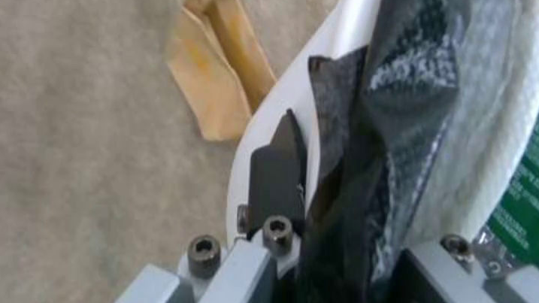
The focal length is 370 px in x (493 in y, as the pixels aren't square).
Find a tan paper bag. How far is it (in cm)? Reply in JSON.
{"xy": [218, 65], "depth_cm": 51.8}
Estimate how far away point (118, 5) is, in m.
0.511
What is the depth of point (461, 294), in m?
0.076
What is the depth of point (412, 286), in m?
0.086
